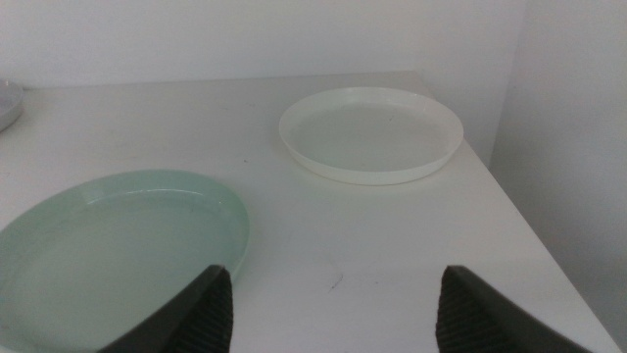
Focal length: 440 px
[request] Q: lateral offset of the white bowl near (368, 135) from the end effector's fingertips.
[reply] Right: 5 cm
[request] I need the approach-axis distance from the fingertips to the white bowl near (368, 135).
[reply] Around 37 cm
